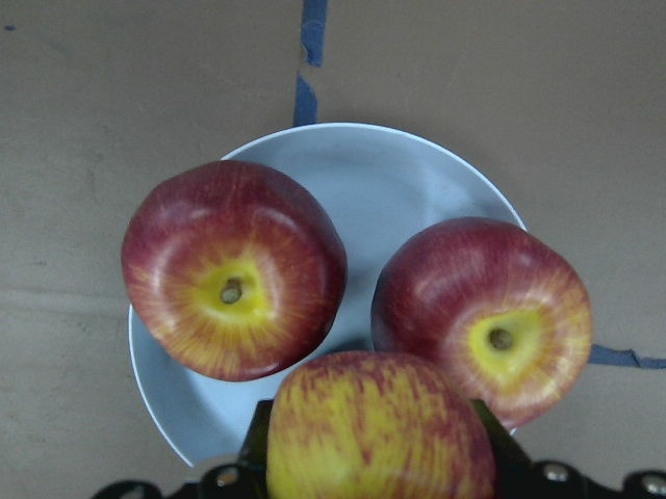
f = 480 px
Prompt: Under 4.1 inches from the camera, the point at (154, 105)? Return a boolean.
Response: False

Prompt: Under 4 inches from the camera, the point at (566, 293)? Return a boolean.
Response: False

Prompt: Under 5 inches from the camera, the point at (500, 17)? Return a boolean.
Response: False

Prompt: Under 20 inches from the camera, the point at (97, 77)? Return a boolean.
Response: True

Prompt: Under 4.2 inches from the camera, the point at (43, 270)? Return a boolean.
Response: False

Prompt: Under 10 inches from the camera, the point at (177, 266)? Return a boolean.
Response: True

